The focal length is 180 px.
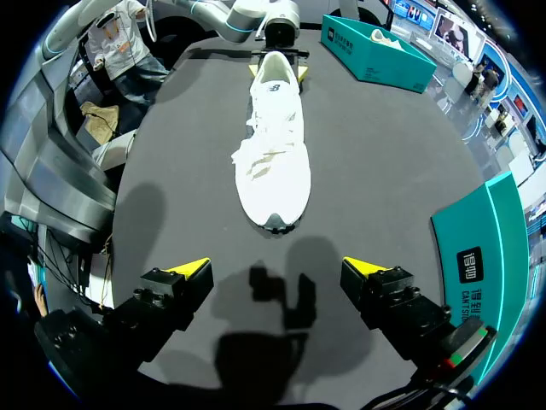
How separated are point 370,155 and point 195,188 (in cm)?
31.3

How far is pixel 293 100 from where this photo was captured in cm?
23.0

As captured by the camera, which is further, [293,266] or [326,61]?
[326,61]

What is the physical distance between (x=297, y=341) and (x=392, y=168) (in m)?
0.33

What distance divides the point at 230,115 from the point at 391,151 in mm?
336

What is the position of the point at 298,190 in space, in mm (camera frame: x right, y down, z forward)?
(25, -8, 214)

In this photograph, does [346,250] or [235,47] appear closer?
[346,250]

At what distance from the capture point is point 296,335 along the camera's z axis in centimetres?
18.7

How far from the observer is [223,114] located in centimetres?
34.6

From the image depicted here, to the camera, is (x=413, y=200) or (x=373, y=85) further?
(x=373, y=85)

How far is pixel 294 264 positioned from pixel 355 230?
0.331 feet

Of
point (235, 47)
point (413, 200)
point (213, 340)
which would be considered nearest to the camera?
point (213, 340)

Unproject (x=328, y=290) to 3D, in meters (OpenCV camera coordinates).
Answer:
(0.070, 0.126, 0.212)

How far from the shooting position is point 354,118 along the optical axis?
33.6 centimetres

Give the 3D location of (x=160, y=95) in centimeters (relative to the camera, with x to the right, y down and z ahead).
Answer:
(-35.7, -31.3, 40.8)

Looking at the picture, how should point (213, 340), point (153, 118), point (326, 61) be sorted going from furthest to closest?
1. point (326, 61)
2. point (153, 118)
3. point (213, 340)

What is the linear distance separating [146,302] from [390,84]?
2.196ft

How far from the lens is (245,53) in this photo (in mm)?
489

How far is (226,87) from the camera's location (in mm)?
391

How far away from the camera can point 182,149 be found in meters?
0.31

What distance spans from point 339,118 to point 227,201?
273mm

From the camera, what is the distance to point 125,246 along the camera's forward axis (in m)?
0.23

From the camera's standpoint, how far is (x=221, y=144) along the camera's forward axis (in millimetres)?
311
